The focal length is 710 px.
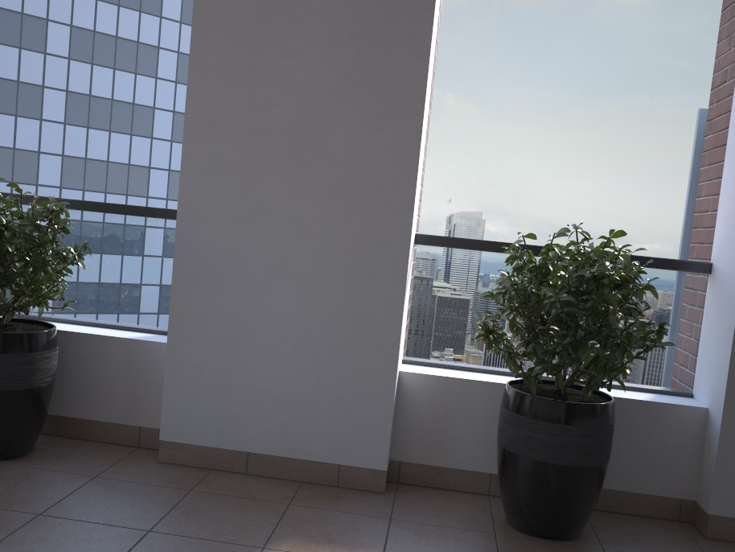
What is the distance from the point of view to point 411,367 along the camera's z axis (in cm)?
322

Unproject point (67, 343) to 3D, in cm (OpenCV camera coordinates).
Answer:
(-138, 31, 328)

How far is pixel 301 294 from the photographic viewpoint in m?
2.99

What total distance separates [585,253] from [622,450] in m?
0.98

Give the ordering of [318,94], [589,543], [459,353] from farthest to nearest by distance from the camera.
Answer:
[459,353]
[318,94]
[589,543]

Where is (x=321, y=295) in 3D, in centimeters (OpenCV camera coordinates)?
(-19, 8, 298)

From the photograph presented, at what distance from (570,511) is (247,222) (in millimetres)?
1709

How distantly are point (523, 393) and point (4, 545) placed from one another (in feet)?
6.00

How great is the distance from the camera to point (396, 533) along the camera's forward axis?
2.60m

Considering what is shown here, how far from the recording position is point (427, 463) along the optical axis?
3.12 m

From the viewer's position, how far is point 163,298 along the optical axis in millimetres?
3418

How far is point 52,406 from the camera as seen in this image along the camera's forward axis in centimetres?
330

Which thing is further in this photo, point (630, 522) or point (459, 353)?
point (459, 353)

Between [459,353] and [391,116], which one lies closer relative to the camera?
[391,116]

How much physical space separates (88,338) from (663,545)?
8.50 feet

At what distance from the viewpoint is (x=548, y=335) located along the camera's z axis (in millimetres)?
2546

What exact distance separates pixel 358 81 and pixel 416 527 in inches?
69.7

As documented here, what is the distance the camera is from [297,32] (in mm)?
2934

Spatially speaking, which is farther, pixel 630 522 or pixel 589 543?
pixel 630 522

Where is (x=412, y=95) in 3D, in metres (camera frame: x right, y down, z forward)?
(0.18, -0.73, 2.90)

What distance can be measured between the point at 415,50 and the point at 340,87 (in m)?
0.33

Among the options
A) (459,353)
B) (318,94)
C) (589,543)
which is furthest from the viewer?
(459,353)

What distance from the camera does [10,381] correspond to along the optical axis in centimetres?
285
